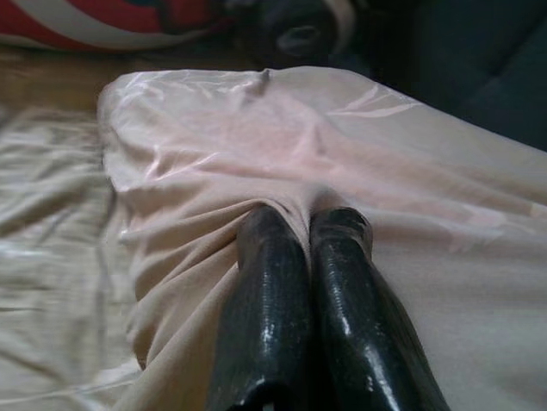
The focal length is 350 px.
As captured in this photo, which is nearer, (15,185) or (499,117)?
(15,185)

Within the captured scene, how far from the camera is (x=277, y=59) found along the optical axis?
532 mm

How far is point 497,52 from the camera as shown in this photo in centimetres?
46.5

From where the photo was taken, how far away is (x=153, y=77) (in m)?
0.326

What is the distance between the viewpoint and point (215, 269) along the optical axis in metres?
0.112

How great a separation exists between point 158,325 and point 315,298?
8.2 centimetres

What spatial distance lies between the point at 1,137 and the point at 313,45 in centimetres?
44.4

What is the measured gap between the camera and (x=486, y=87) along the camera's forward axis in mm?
482

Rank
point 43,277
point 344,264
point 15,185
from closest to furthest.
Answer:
point 344,264 < point 43,277 < point 15,185

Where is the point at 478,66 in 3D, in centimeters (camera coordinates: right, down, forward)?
(29.5, -20.0, 49.2)

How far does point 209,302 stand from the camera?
0.089 meters

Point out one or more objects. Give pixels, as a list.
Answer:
- pale pillowcase [256,146]

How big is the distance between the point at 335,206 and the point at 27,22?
1.965 ft

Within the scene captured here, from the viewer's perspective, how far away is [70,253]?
0.371 metres

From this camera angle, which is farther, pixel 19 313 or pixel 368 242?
pixel 19 313

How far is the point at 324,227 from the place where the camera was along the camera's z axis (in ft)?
0.254

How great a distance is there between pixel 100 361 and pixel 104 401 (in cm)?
3.4

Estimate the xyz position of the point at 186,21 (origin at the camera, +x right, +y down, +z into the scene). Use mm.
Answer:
(-139, -292, 547)
